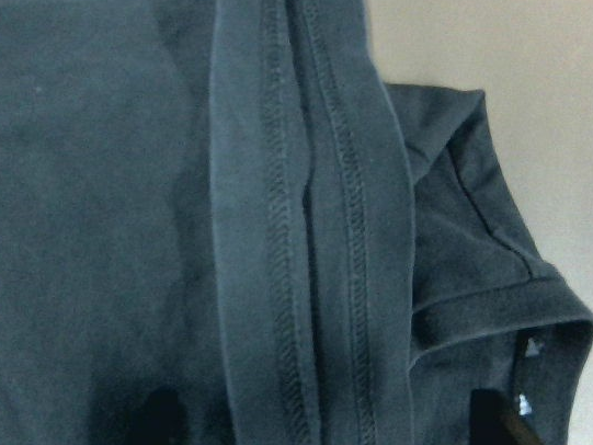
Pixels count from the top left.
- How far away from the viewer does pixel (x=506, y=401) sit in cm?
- 13.4 cm
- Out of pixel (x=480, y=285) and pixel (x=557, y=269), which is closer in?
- pixel (x=480, y=285)
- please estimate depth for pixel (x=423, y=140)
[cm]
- 18.7 cm
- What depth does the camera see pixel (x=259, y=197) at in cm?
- 15.3 cm
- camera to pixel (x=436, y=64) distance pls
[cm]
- 20.8 cm
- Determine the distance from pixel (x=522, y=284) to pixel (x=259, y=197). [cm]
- 9.5 cm
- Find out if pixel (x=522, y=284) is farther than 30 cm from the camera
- no
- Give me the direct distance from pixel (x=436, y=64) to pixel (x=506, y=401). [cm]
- 13.4 cm
